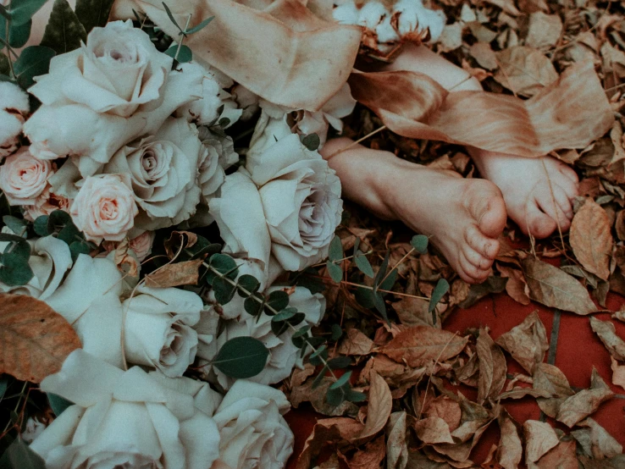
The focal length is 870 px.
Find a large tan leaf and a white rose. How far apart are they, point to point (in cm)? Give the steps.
Large tan leaf: at (496, 112), depth ~ 79.9 cm
White rose: at (105, 96), depth ~ 57.9 cm
Difference across the image ~ 30.7 cm
Depth difference = 79.9 - 57.9 = 22.0 cm
Distance = sqrt(difference across the image**2 + depth difference**2) = sqrt(30.7**2 + 22.0**2) = 37.8 cm
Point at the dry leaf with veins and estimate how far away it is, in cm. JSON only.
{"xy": [592, 239], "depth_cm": 76.8}
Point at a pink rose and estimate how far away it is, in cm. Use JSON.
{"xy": [105, 207], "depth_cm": 59.3}
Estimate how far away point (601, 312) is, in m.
0.753
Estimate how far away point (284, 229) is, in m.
0.637
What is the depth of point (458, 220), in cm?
72.2
